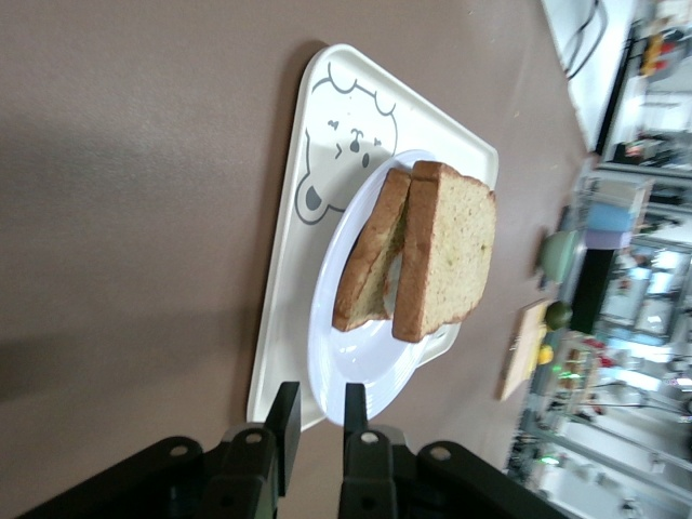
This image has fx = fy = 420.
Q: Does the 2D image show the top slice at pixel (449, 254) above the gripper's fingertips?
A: Yes.
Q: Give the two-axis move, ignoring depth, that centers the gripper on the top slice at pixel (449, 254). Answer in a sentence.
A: In the wrist camera view, aligning the jaws with the top slice at pixel (449, 254) takes a move of 0.080 metres to the right and 0.057 metres up.
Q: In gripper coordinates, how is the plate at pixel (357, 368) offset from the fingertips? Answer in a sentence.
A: In the end effector's own frame, reaching the plate at pixel (357, 368) takes a move of 0.017 metres to the right, 0.039 metres down and 0.178 metres forward.
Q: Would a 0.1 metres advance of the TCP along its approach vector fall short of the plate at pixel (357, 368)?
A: Yes
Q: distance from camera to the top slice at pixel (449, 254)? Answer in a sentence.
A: The top slice at pixel (449, 254) appears at a camera distance of 0.292 metres.
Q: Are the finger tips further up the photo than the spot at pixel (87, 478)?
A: Yes.
